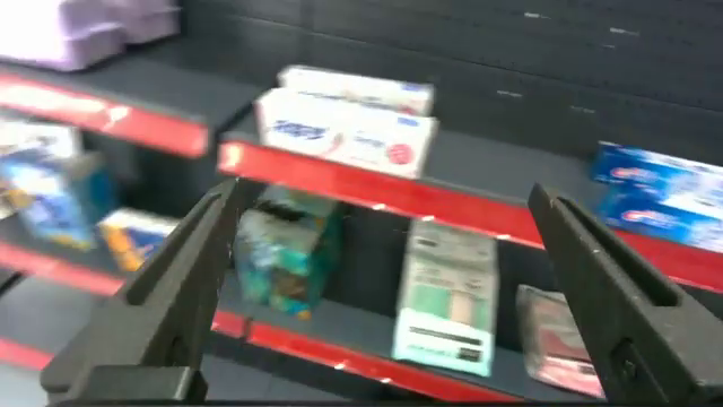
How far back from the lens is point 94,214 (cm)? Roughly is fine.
It's roughly 74cm from the lens.

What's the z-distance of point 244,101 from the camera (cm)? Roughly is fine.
Estimated at 51cm.

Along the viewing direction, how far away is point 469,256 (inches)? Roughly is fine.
It's 28in away.

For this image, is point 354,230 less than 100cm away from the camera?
Yep

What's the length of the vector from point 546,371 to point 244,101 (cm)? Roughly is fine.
67cm

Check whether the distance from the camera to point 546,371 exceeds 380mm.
Yep

